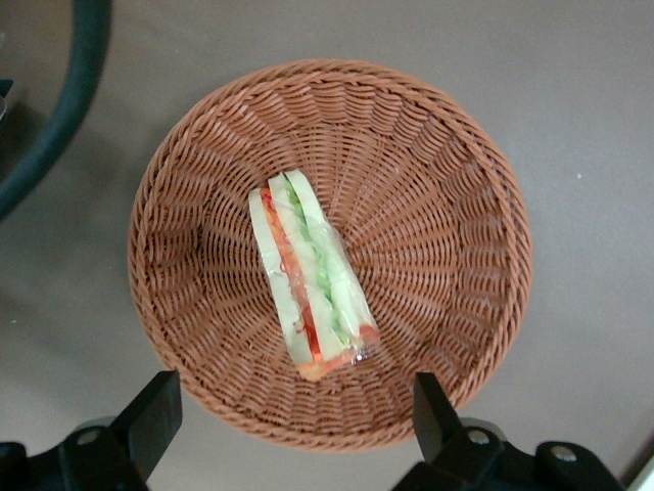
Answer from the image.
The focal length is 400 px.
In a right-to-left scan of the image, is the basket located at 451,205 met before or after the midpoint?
Before.

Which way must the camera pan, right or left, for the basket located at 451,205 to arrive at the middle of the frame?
Right.

